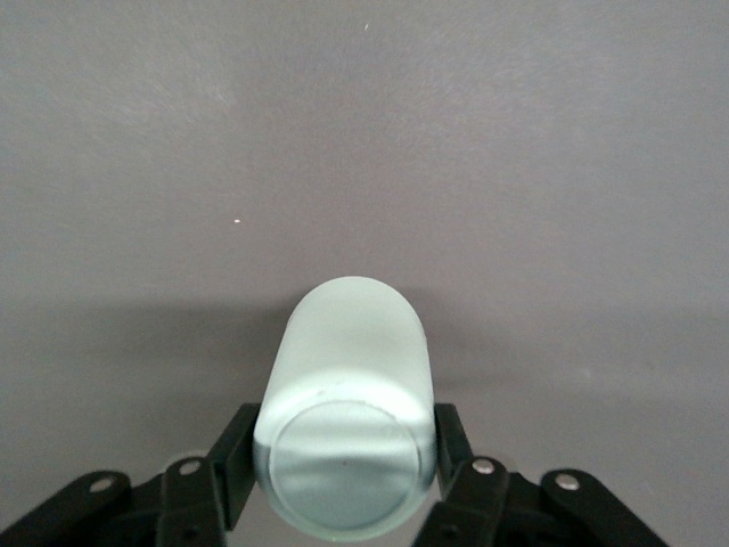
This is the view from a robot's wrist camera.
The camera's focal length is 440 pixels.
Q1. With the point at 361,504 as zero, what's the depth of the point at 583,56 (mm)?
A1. 98 mm.

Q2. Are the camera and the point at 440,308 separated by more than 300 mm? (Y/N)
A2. N.

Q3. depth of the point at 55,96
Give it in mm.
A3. 231 mm.

